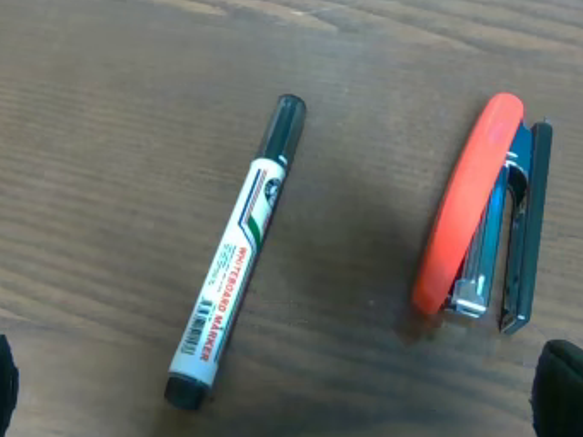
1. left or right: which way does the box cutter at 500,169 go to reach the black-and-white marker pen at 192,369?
left
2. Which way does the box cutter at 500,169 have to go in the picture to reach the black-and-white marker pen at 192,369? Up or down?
down
